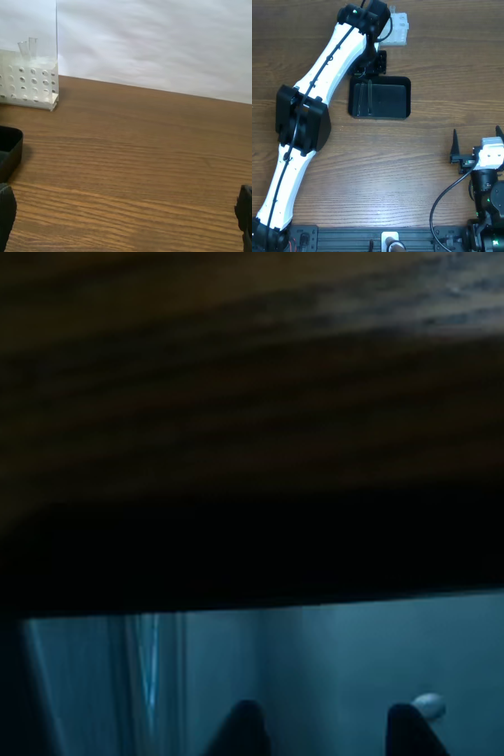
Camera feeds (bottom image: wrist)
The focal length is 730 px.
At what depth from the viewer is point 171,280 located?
4.65 inches

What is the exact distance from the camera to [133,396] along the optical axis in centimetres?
12.8

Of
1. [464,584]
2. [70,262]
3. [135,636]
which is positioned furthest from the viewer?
[135,636]

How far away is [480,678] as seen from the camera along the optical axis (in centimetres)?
15.8

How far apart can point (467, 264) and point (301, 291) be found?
2.8 centimetres

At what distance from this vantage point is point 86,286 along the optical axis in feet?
0.39

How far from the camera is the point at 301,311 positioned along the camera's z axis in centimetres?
12.0

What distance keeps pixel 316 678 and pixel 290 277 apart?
0.08 m

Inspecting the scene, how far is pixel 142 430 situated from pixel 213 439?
0.01 metres

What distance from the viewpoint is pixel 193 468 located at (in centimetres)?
13.4

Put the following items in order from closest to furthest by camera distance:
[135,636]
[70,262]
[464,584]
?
1. [464,584]
2. [70,262]
3. [135,636]

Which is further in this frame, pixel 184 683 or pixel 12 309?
pixel 184 683

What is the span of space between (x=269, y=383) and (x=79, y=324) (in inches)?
1.30

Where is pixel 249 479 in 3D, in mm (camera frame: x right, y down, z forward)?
(0, -5, 135)

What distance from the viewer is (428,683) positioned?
0.518ft

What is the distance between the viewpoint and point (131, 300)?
0.12 metres

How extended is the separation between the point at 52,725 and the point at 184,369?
8.3 centimetres

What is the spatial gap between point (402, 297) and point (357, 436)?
0.03m

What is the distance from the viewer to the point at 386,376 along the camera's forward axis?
12.6 centimetres

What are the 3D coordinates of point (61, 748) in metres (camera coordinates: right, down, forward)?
(-0.040, 0.052, 0.162)

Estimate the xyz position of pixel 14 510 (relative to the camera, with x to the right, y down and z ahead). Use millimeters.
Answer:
(-43, 1, 138)

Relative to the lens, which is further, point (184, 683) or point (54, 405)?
point (184, 683)
